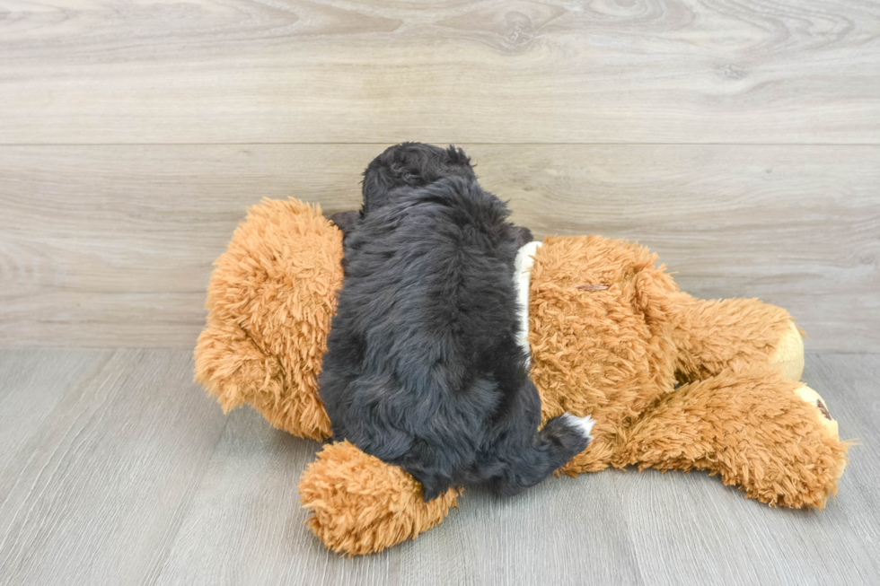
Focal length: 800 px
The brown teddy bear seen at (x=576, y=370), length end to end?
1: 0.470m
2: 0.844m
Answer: 1
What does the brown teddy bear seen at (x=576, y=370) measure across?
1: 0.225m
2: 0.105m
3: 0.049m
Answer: 1
